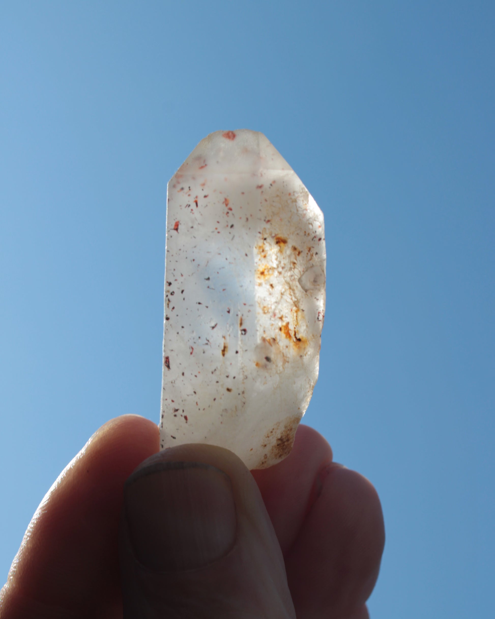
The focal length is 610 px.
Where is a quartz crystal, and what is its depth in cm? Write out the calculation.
Pixel: (239, 300)
Edges: (239, 456), (242, 129)
Size in pixels = √((242 - 239)² + (456 - 129)²) = 327 px
Physical size ≈ 4.3 cm
Depth = focal length × physical size / size in pixels = 610 × 4.3 / 327 = 8.0 cm
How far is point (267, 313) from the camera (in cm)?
8.1
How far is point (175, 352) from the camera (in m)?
0.08
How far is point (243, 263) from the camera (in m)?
0.08
